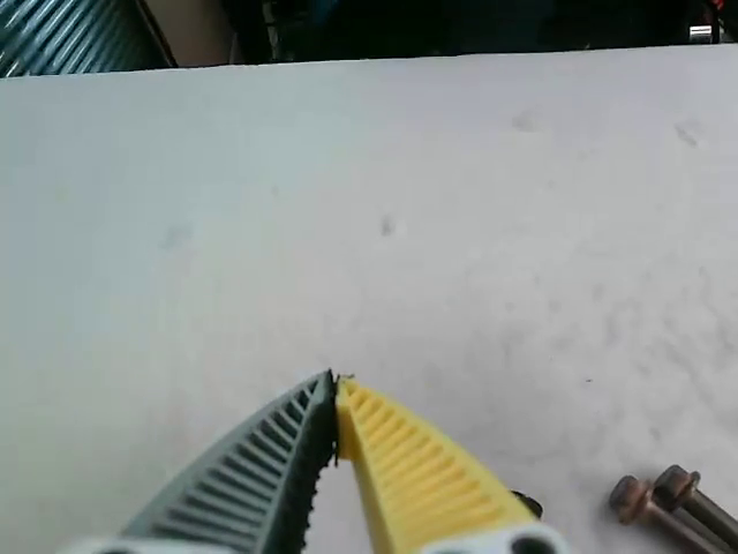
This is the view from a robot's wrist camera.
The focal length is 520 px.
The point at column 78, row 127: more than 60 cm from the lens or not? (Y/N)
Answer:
N
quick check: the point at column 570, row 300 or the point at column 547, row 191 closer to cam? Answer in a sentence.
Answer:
Out of the point at column 570, row 300 and the point at column 547, row 191, closest to the camera is the point at column 570, row 300.
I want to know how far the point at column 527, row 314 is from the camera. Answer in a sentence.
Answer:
The camera depth at the point at column 527, row 314 is 26.6 cm.
